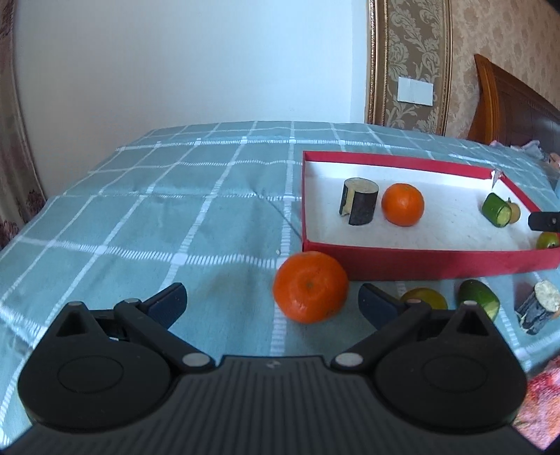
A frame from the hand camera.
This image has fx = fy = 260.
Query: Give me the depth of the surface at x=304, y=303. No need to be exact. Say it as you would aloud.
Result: Fourteen centimetres.
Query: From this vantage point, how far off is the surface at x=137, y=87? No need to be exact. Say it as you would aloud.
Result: Sixty-seven centimetres.
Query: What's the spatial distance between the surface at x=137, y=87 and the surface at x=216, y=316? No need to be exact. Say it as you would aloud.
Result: Eighty centimetres.
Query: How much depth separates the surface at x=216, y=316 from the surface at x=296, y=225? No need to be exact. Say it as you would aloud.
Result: Eight centimetres.
